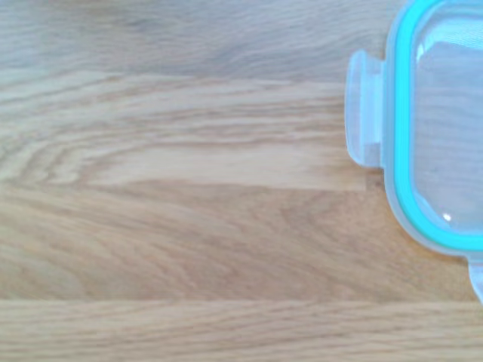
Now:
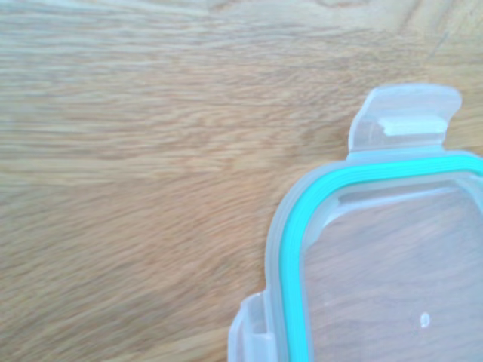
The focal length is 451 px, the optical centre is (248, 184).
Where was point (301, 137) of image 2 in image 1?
out of view
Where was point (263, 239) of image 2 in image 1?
[387, 31]
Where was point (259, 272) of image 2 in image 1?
[381, 53]
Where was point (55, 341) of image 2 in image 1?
[250, 58]
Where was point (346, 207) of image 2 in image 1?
[461, 23]
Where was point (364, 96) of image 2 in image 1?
out of view
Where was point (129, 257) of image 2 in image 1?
[297, 22]
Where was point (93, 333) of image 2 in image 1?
[271, 60]
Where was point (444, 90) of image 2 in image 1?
out of view
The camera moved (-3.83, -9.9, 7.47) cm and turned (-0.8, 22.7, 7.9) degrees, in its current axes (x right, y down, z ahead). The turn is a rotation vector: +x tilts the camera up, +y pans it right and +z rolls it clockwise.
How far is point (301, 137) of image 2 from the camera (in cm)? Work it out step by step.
In image 1: out of view, so can't triangulate
Estimated depth ≈ 16.4 cm
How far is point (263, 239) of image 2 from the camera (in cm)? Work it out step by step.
In image 1: (387, 31)
Lens distortion: small
Corrected for the turn = (387, 31) rotated by (0.8, -22.7, -7.9) degrees = (183, 24)
Parallax in y = 24 - 239 = -215 px
Pixels from centre = 24 - 184 = -160 px
Depth = (focal length × move down - pixels from centre × move ahead) / parallax = (451 × (-9.9) - (-160) × 7.47) / (-215) = (-4464.9 - (-1195.2)) / (-215) = -3269.7 / (-215) = 15.2 cm
